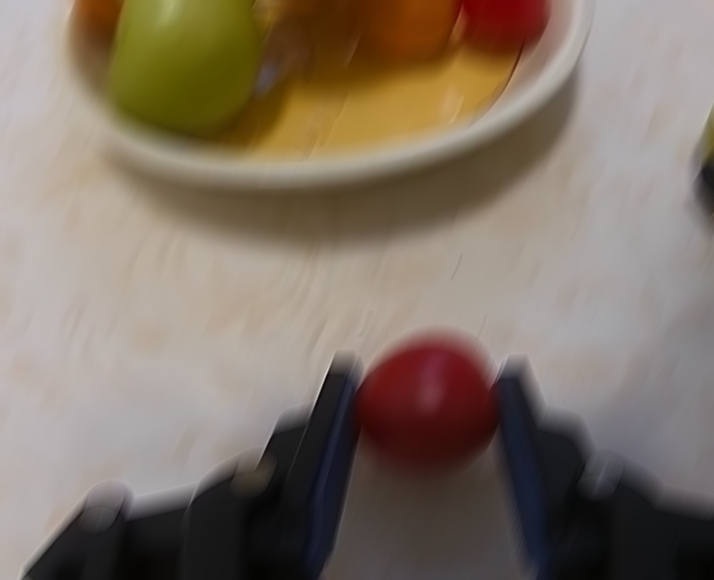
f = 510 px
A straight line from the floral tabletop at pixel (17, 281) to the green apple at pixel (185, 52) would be 0.10 m long.
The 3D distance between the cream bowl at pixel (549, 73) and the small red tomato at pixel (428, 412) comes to 0.10 m.
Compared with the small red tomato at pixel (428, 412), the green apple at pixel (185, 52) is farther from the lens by 0.02 m.
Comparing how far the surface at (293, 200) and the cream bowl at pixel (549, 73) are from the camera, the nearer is the cream bowl at pixel (549, 73).
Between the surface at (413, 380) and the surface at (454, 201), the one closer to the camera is the surface at (413, 380).
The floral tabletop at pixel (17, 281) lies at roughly 0.15 m from the camera.
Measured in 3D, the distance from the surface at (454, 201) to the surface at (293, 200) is 0.05 m.
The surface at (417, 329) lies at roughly 0.14 m from the camera.
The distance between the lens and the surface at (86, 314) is 0.15 m.
